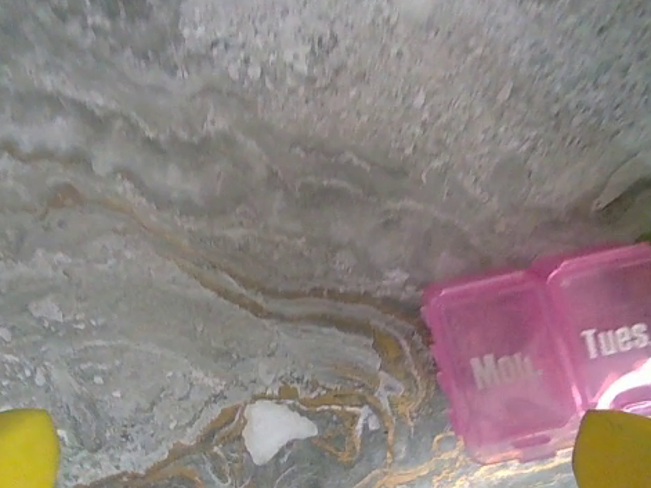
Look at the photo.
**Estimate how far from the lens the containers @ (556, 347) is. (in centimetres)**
~12.8 cm

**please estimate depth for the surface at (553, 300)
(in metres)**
~0.129 m

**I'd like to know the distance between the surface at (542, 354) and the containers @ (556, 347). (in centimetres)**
~0.4 cm

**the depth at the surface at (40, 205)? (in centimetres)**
~15.5 cm

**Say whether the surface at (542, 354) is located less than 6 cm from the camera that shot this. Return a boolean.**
false

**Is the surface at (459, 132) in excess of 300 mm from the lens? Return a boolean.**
false

